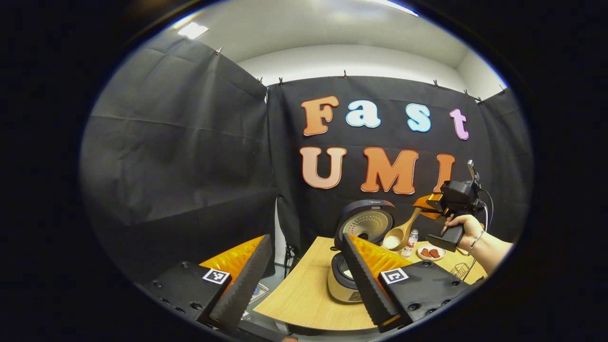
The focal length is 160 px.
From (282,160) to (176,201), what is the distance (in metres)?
0.801

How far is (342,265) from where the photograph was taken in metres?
0.459

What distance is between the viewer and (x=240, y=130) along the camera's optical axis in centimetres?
80.8

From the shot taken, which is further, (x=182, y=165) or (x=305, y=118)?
(x=305, y=118)

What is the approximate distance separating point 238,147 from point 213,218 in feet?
1.499

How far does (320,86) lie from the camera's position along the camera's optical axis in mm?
990

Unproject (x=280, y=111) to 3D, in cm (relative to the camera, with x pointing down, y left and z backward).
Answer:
(-54.5, 18.8, -111.0)

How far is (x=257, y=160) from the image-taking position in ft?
3.159

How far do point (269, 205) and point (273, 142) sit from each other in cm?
53.2

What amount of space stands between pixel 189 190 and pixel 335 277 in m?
0.636

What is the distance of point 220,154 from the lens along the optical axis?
25.70 inches

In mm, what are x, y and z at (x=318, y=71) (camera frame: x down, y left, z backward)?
(-948, -115, -1003)

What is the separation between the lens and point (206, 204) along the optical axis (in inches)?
21.26

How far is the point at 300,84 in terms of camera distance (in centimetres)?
104.0

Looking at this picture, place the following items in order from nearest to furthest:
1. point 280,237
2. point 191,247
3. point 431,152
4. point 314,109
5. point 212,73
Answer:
point 191,247
point 212,73
point 431,152
point 314,109
point 280,237

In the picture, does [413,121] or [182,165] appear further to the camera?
[413,121]

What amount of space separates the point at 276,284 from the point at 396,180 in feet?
4.822

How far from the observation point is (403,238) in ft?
1.042

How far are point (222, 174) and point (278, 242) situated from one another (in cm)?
88.9

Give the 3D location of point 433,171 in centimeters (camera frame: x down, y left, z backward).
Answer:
(-0.8, -84.3, -72.7)

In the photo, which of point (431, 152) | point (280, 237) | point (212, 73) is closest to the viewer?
point (212, 73)

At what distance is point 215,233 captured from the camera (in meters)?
0.561

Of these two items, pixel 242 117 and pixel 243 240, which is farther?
pixel 242 117
